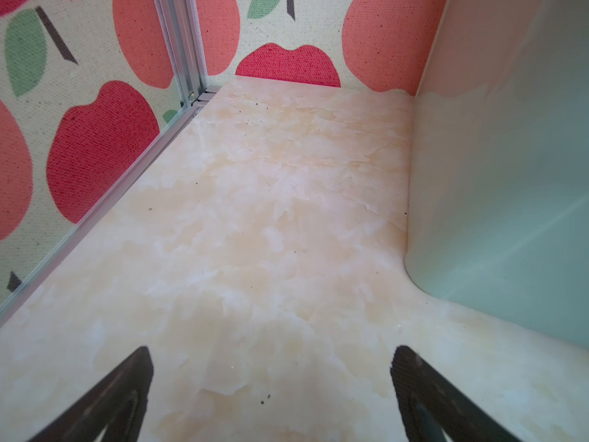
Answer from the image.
**Question:** the spot at (52, 399) vs the spot at (61, 320), which is further away
**Answer:** The spot at (61, 320)

**Question:** Estimate the distance from the camera to the spot at (101, 314).
**Answer:** ~0.160 metres

**Question:** Does the spot at (300, 120) lie farther from the camera than the spot at (14, 30)?
**Answer:** Yes

**Question:** depth of the spot at (260, 375)
**Answer:** ~0.147 metres

**Question:** How far away from the viewer does the spot at (226, 335) sit?
**Answer:** ~0.159 metres

